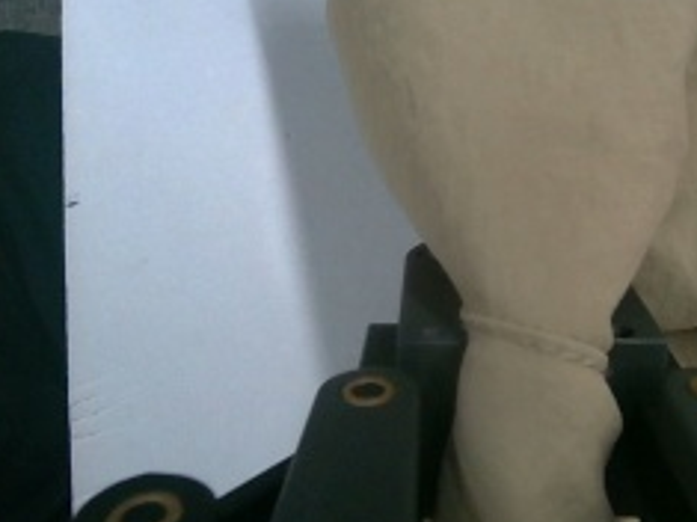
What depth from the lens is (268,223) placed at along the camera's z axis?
0.155m

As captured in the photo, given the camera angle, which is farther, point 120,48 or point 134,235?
point 120,48

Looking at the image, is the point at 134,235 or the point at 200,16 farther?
the point at 200,16

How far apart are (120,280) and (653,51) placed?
119 mm

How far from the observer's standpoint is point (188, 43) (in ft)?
0.592

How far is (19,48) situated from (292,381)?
0.860 ft

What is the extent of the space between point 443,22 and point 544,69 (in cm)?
1.5

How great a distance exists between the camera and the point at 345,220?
0.502 ft

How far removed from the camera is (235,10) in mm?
184

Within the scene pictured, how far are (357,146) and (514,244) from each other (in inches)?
3.56

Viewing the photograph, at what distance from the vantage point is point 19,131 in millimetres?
283

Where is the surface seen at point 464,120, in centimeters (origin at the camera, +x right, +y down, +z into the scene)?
(1.5, -1.8, 8.1)

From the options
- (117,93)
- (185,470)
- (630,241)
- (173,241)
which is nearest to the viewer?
(630,241)

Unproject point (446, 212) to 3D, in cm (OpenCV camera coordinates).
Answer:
(1.2, -0.6, 8.0)

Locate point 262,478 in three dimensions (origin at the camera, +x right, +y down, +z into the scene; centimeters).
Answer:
(-0.9, 2.3, 7.2)

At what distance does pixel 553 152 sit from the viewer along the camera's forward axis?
79 millimetres

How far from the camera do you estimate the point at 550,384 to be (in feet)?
0.236

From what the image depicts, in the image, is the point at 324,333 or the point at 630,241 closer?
the point at 630,241

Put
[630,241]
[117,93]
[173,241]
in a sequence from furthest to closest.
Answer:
[117,93], [173,241], [630,241]

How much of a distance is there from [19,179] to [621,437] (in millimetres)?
260

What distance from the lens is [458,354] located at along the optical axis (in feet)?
0.255

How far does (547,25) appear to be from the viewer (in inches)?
3.26
